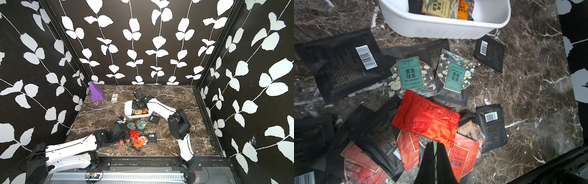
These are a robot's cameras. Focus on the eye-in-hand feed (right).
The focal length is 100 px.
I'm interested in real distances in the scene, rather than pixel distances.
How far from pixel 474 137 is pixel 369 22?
268 millimetres

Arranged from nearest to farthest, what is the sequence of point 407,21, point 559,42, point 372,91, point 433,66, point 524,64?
point 407,21
point 372,91
point 433,66
point 524,64
point 559,42

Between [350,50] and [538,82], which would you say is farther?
[538,82]

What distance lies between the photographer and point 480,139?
8.35 inches

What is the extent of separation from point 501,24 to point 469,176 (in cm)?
27.4

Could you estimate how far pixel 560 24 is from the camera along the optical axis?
431mm

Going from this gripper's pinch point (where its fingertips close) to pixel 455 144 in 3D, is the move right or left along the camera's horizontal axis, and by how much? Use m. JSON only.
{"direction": "right", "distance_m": 0.030}

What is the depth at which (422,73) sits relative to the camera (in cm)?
18.1

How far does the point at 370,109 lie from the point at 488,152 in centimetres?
24.3

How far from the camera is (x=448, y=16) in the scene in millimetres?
192

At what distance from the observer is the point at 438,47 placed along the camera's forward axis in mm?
199

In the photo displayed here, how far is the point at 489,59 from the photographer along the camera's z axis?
0.251 m

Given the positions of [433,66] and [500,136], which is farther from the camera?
[500,136]

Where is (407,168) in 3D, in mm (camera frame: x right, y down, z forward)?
(-46, 109, 153)

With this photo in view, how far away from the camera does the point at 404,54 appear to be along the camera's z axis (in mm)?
176

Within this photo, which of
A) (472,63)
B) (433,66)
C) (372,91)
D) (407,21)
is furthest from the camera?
(472,63)

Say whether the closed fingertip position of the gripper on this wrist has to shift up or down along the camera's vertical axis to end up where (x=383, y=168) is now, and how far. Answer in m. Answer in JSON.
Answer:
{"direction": "down", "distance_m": 0.052}

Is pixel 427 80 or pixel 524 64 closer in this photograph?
pixel 427 80

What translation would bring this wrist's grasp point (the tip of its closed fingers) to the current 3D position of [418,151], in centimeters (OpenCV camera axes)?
(-3.1, 4.0, 6.6)

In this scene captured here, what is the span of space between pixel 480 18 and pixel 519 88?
0.660 feet

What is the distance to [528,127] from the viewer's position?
28.0cm

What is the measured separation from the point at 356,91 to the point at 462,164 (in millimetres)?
205

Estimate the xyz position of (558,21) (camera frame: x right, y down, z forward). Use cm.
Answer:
(50.0, -26.3, 42.7)

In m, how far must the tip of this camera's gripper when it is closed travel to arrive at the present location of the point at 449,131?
0.081

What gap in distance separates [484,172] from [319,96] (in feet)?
0.997

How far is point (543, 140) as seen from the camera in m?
0.296

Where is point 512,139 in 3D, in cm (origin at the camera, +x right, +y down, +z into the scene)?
(18.1, 11.5, 25.3)
